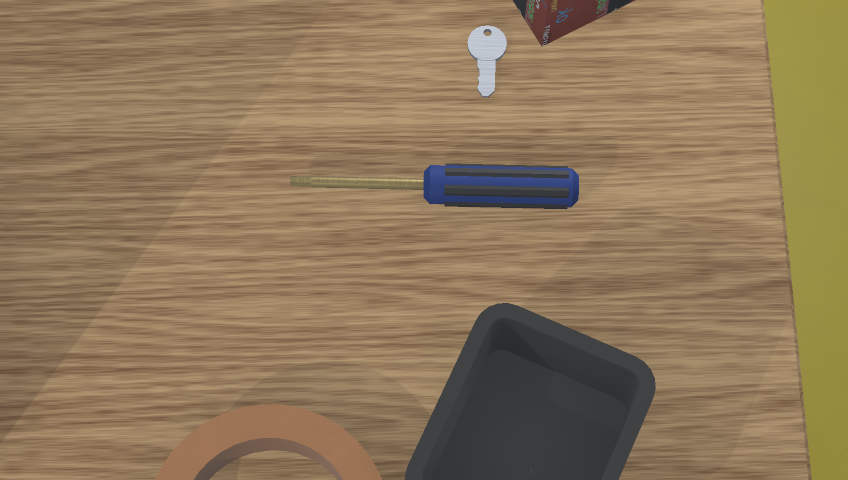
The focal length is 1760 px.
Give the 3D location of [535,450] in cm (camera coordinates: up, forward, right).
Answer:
(-9.5, 79.2, 5.0)

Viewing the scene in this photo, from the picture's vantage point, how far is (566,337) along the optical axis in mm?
760

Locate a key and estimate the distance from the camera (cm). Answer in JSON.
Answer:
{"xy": [487, 55], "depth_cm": 86.1}

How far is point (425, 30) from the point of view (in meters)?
0.869

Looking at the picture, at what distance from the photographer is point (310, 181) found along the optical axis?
828 millimetres

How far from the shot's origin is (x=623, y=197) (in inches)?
32.99

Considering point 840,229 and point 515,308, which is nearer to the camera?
point 515,308

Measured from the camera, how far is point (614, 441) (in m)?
0.794

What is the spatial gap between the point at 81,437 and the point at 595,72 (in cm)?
30.1

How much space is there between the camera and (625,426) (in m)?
0.746

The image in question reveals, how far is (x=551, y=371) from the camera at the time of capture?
80.5 cm

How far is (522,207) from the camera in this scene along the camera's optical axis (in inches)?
32.56

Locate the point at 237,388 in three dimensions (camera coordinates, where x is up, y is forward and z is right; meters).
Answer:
(-0.068, 0.806, -0.086)

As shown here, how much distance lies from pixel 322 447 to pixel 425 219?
12.7 centimetres

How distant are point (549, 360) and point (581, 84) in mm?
147

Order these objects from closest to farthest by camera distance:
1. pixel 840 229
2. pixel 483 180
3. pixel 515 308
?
pixel 515 308
pixel 483 180
pixel 840 229

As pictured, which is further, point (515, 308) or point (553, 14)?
point (553, 14)

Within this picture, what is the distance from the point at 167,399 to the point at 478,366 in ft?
0.472
